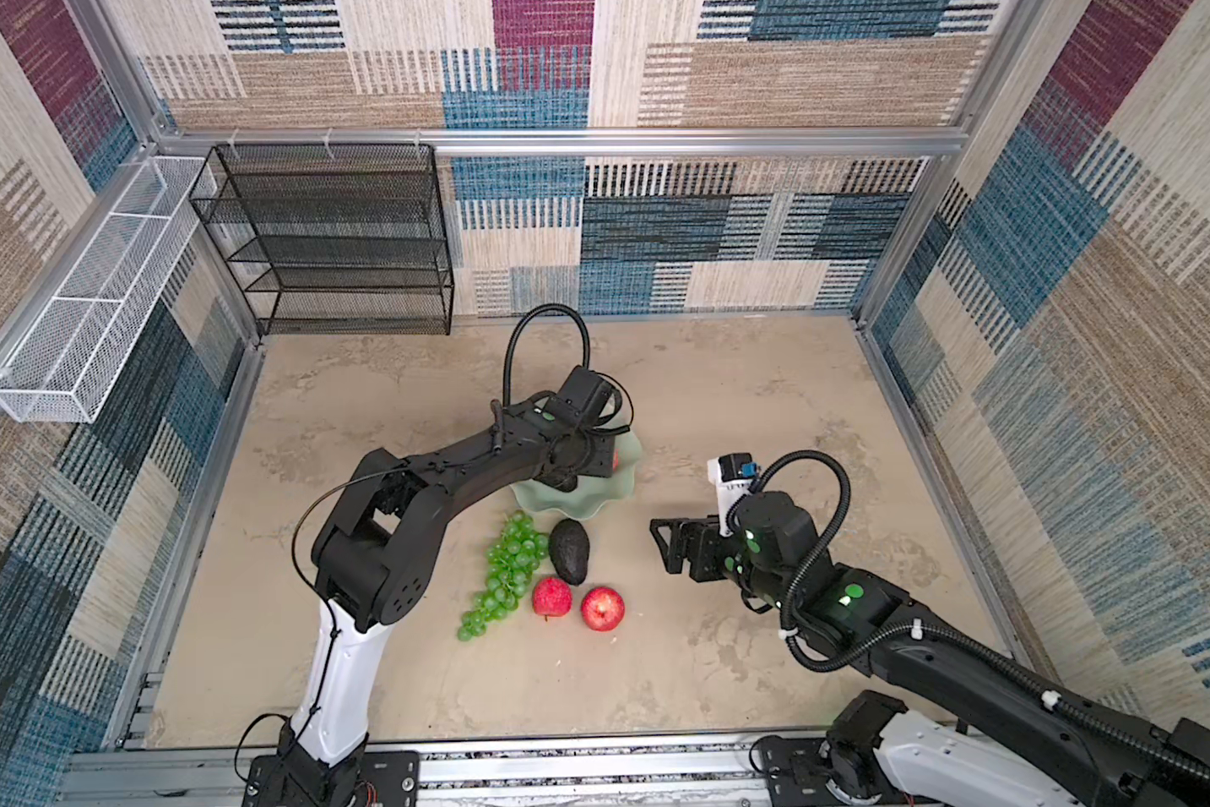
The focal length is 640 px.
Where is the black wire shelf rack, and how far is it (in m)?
(322, 239), 1.130 m
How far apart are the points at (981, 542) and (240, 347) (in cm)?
132.2
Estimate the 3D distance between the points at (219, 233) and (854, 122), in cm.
104.3
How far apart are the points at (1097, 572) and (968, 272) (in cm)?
45.0
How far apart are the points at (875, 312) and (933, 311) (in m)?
0.171
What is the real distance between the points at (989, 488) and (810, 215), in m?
0.514
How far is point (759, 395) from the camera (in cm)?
111.8
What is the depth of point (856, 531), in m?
0.949
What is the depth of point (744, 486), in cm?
72.3
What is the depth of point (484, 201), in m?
1.078
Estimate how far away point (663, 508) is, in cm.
96.9
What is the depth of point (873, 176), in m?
1.049
